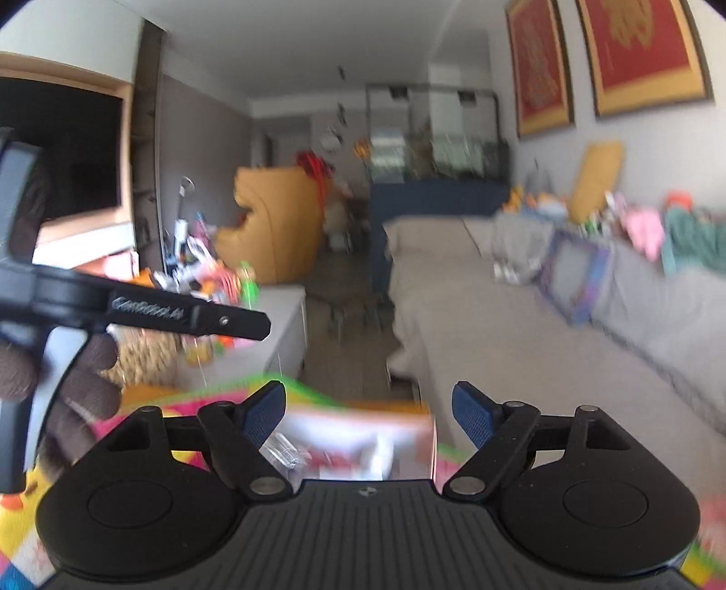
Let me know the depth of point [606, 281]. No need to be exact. Around 87 centimeters.
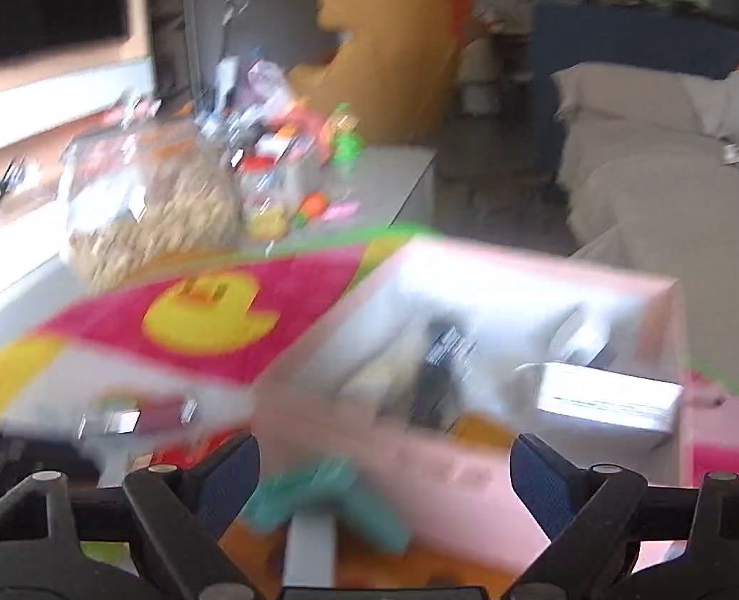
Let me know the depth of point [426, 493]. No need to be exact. Around 21 centimeters.
